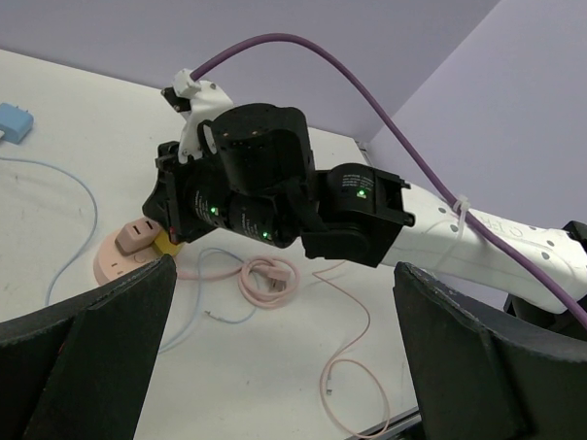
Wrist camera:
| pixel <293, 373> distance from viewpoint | 0.559 m. |
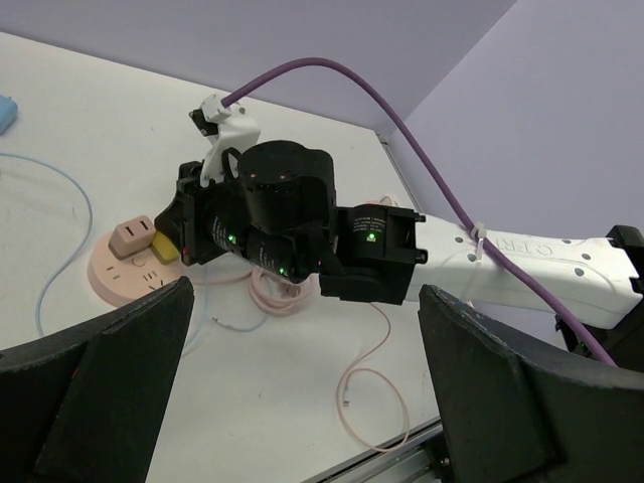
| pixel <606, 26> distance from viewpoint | 0.733 m. |
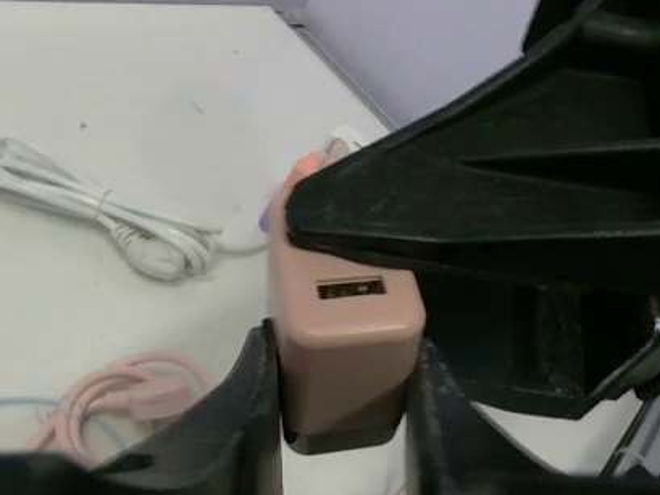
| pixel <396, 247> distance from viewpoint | 0.117 m. |
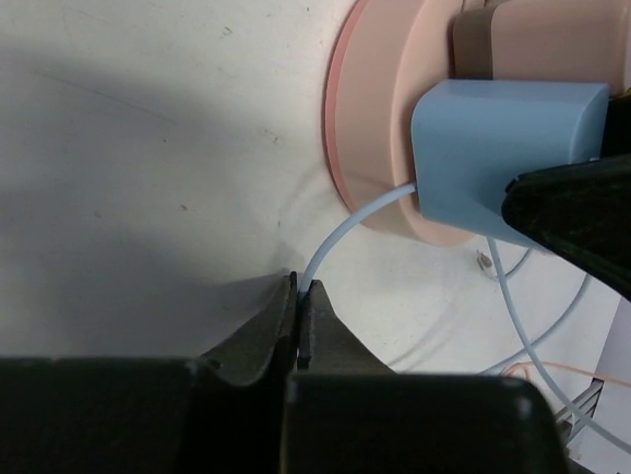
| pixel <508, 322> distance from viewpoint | 0.319 m. |
